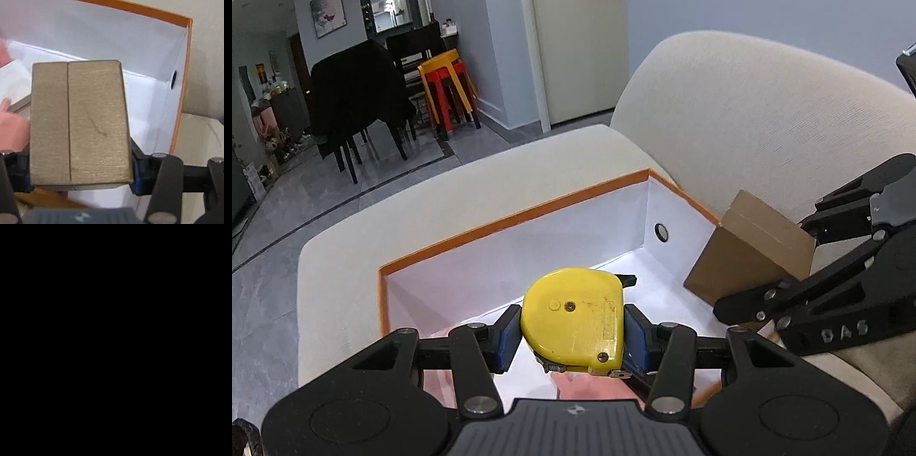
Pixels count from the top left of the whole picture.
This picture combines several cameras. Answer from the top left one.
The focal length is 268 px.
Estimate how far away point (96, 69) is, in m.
0.117
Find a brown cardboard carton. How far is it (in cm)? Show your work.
Location: (79, 120)
Edges: (30, 127), (128, 123)
Span in pixels = √((128 − 30)² + (127 − 123)²) = 98 px
Real span ≈ 3.8 cm
Depth = focal length × real span ÷ span in pixels = 268 × 3.8 ÷ 98 = 10.4 cm
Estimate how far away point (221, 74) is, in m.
0.358
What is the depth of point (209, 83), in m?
0.362
